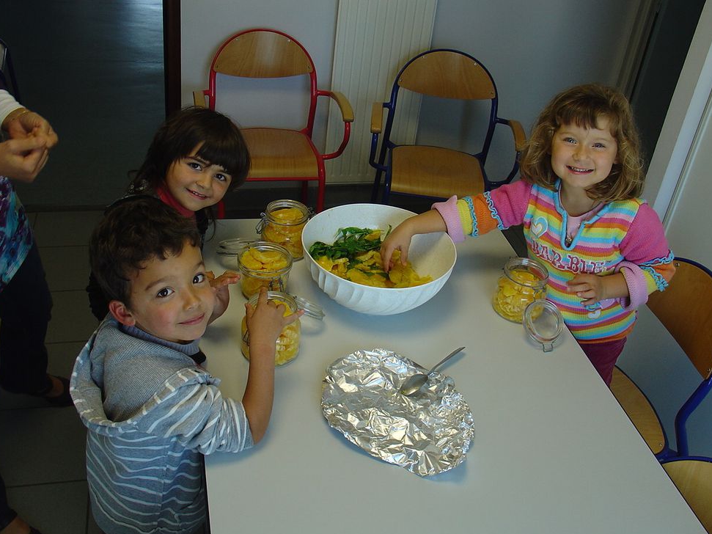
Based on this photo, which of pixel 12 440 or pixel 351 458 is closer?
pixel 351 458

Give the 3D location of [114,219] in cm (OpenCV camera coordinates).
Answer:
(-41, -8, 111)

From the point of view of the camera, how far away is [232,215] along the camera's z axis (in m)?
3.07

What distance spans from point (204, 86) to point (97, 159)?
81cm

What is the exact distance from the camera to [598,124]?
1388mm

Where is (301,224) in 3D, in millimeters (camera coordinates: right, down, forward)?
(-126, -97, 1515)

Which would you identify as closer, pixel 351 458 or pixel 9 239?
pixel 351 458

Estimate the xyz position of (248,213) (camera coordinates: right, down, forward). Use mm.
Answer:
(-510, -251, 3117)

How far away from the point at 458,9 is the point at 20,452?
251cm

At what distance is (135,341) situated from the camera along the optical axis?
3.53 feet

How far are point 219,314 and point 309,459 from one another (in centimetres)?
41

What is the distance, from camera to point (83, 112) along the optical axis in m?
3.72

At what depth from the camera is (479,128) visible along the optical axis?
3337mm

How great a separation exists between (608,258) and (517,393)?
0.44 metres

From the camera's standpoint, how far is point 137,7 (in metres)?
5.37

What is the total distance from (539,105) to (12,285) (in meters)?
2.61

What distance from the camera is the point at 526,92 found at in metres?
3.29

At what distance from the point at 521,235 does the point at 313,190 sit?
1.05m

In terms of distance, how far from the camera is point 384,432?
111 centimetres

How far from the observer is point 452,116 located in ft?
10.8

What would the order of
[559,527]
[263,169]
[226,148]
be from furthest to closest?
[263,169], [226,148], [559,527]

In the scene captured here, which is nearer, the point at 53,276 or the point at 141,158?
the point at 53,276

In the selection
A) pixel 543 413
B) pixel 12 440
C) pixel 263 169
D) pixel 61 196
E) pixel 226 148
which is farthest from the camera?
pixel 61 196
